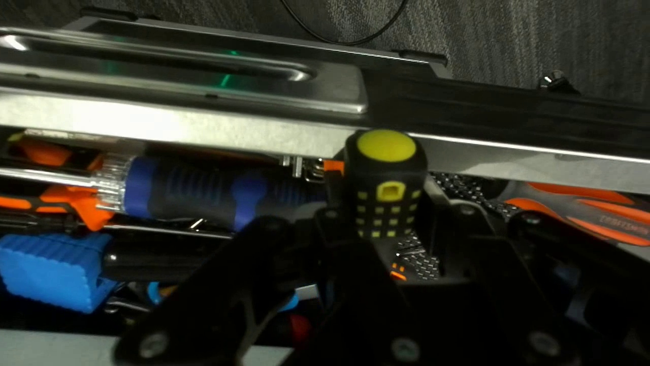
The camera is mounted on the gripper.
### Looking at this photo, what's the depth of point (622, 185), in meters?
Approximately 0.170 m.

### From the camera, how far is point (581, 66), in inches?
Approximately 41.0 in.

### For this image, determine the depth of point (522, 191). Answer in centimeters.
Approximately 21.2 cm.

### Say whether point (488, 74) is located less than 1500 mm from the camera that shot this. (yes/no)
Yes.

